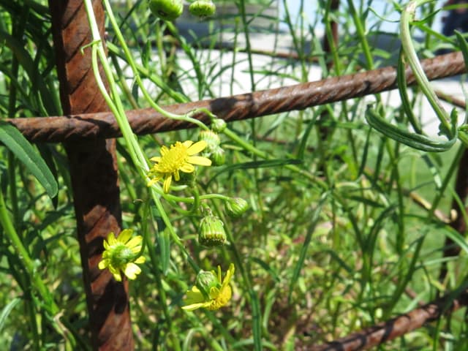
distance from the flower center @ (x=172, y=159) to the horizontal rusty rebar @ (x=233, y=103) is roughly 5.5 cm
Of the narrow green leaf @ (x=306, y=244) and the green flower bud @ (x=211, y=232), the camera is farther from the narrow green leaf.
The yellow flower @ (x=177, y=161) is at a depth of 28.7 cm.
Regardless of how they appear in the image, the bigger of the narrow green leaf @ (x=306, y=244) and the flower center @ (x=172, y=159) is the narrow green leaf.
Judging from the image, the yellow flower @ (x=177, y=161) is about 2.0 cm long.
